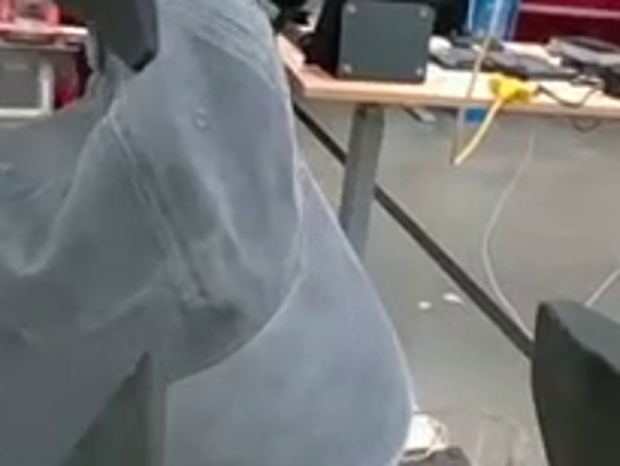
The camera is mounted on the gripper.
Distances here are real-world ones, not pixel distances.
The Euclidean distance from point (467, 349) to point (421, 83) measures 793 mm.
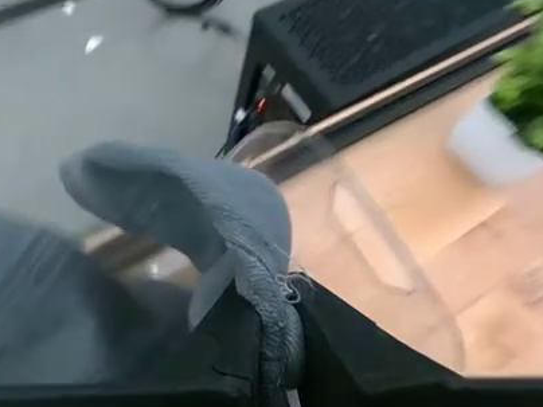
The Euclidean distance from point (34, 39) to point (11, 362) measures 1496 mm.
